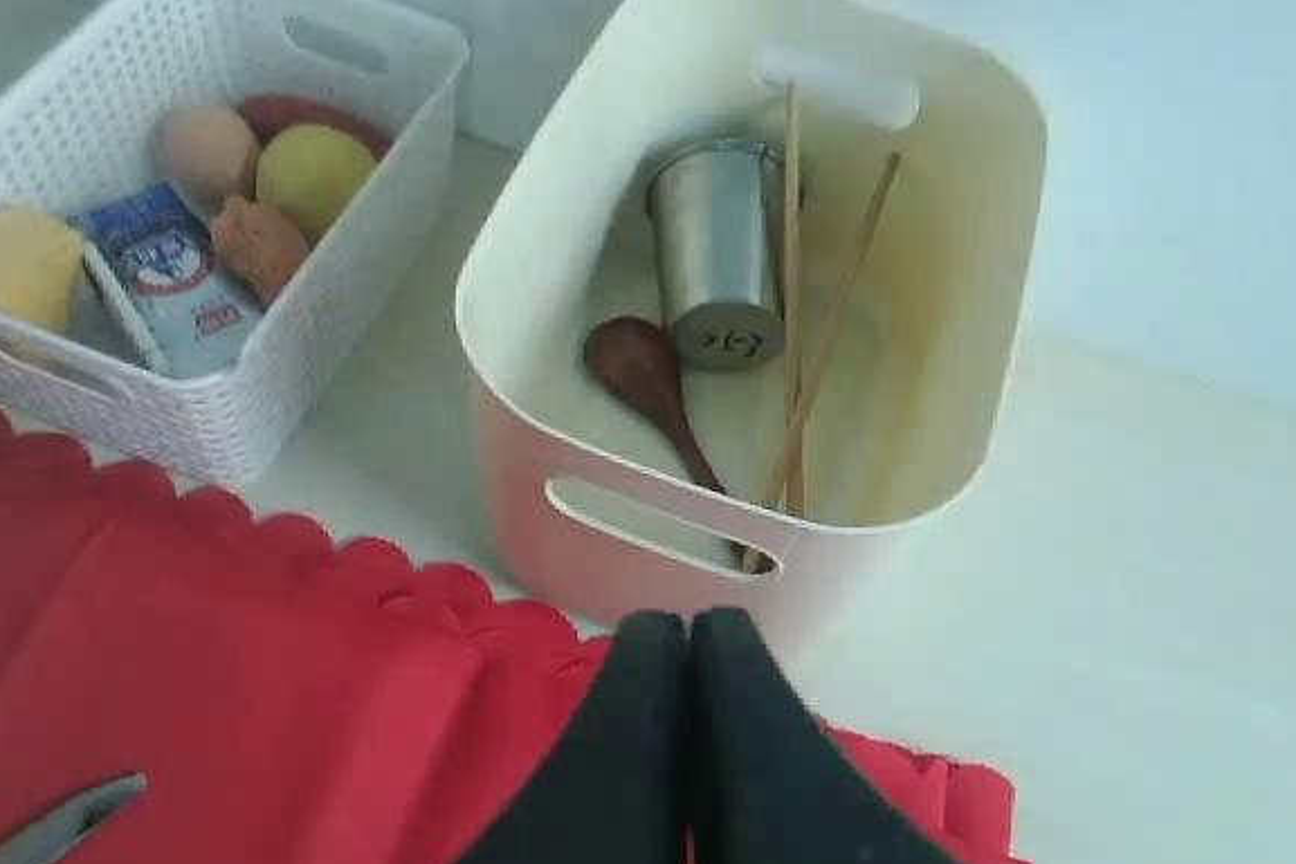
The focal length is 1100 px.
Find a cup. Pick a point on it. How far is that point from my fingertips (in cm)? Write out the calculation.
Where the fingertips would meet: pixel (685, 694), depth ≈ 12.0 cm
Cup: pixel (715, 252), depth ≈ 47.9 cm
Ahead = object depth − fingertip depth = 47.9 − 12.0 = 35.9 cm
Right of the fingertips ≈ 1.8 cm
Down from the fingertips ≈ -9.1 cm
Distance = √(ahead² + right² + down²) = √(35.9² + 1.8² + (-9.1)²) = 37.1 cm
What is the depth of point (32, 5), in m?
0.607
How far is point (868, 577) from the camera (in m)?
0.370
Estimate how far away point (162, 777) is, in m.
0.388
